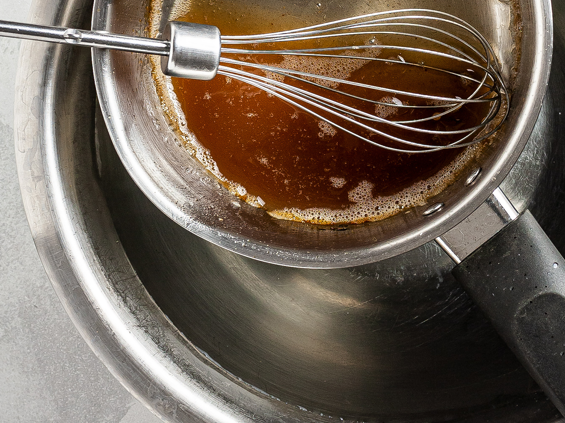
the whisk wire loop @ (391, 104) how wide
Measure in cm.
From the image, the width of the whisk wire loop @ (391, 104) is estimated at 4.8 cm.

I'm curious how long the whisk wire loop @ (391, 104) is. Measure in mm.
The object referred to as the whisk wire loop @ (391, 104) is roughly 103 mm long.

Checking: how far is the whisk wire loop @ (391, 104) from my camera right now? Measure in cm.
The z-distance from the camera to the whisk wire loop @ (391, 104) is 32.3 cm.

